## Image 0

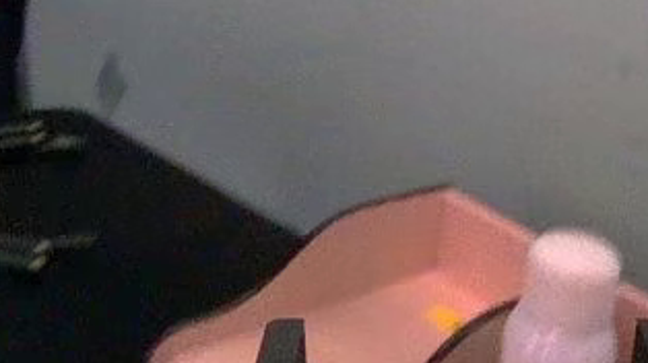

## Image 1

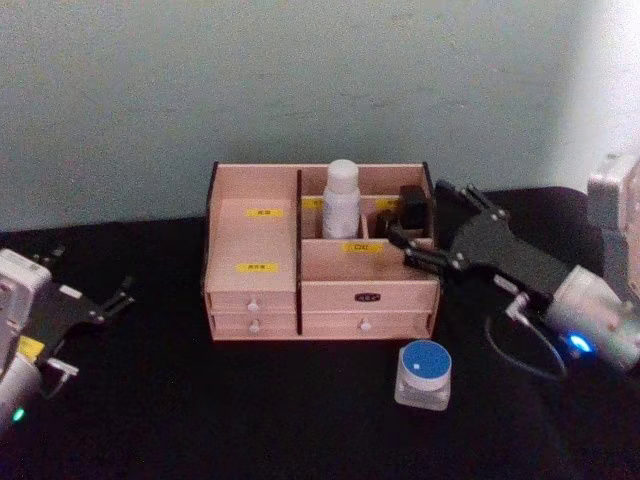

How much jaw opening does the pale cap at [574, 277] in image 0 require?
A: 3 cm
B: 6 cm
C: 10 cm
A
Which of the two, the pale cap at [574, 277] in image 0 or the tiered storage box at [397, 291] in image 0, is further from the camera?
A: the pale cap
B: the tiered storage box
B
